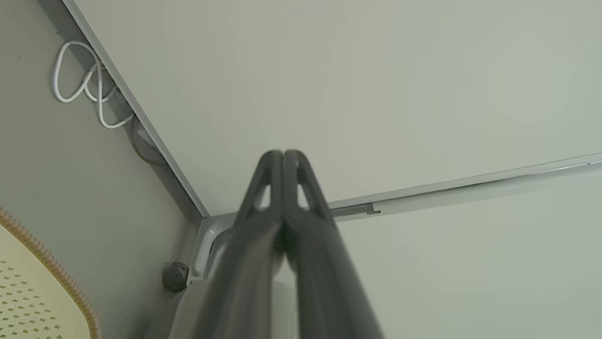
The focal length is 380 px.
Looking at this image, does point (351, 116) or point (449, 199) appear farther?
point (449, 199)

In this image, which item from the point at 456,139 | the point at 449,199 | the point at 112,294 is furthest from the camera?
the point at 449,199

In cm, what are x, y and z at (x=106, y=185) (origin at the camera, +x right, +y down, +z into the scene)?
(-37.8, 3.2, 71.9)

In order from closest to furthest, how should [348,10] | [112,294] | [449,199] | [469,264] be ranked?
1. [348,10]
2. [112,294]
3. [449,199]
4. [469,264]

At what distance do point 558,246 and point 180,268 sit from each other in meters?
0.909

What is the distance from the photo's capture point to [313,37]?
2.092ft

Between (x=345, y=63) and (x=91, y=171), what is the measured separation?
20.23 inches

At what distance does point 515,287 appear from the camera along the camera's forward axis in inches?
40.51

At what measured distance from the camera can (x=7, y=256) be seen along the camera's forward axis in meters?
0.390

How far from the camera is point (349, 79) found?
68.7 centimetres

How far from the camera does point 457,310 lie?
110.6 cm

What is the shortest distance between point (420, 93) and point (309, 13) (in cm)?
25.9

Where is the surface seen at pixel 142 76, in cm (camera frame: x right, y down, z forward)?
(-30.8, -18.0, 70.1)

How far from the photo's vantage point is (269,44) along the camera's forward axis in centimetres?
65.0

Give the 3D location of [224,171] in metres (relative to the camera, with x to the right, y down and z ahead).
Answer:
(-0.172, 0.004, 0.845)

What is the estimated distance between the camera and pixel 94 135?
27.94 inches

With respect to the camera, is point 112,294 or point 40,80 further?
point 112,294

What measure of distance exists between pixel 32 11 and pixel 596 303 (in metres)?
1.504

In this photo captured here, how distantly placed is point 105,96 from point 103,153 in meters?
0.124

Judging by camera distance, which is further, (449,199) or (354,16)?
(449,199)

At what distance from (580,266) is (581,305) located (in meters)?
0.175

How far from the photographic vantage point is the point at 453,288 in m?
1.048

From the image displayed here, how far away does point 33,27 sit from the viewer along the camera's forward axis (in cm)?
61.2
